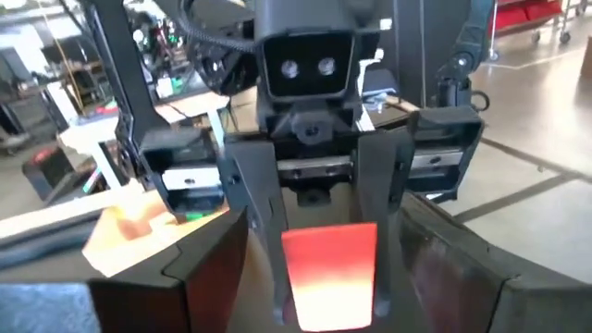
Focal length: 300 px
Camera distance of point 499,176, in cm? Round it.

185

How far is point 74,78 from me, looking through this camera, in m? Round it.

4.42

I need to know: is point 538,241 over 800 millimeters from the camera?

Yep.

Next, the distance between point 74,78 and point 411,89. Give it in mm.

4722

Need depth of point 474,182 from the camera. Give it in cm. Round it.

183

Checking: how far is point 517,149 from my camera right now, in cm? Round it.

210

